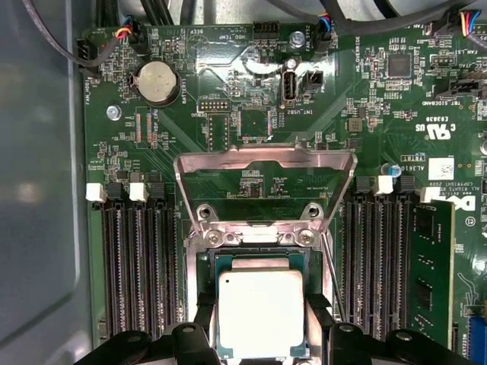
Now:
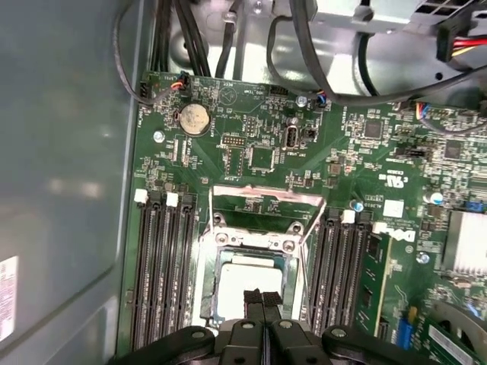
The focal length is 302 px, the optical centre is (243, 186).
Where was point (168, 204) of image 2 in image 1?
[133, 198]
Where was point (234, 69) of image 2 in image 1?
[204, 14]
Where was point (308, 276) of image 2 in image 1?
[337, 274]
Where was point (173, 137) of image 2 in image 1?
[133, 111]
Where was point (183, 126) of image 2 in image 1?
[142, 93]
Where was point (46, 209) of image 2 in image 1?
out of view
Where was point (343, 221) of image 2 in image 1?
[378, 192]
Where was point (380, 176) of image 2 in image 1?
[418, 127]
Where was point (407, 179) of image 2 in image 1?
[455, 127]
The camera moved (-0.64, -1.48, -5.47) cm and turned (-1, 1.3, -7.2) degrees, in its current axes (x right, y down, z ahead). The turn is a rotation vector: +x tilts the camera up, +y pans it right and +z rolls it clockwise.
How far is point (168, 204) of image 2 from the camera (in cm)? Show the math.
Match in image 1: (133, 198)
Lens distortion: small
Corrected for the turn = (133, 198) rotated by (1, -1.3, 7.2) degrees = (125, 178)
Disparity in x = 125 - 168 = -43 px
Pixels from centre = 125 - 243 = -118 px
Depth = (focal length * move right - pixels from centre * move ahead) / disparity = (302 * (-0.64) - (-118) * (-5.47)) / (-43) = (-193.28 - 645.46) / (-43) = -838.74 / (-43) = 19.5 cm
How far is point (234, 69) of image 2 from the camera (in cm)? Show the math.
Match in image 1: (204, 14)
Lens distortion: small
Corrected for the turn = (204, 14) rotated by (1, -1.3, 7.2) degrees = (219, 3)
Disparity in y = 3 - 69 = -66 px
Pixels from centre = 3 - 186 = -183 px
Depth = (focal length * move down - pixels from centre * move ahead) / disparity = (302 * (-1.48) - (-183) * (-5.47)) / (-66) = (-446.96 - 1001.01) / (-66) = -1447.97 / (-66) = 21.9 cm
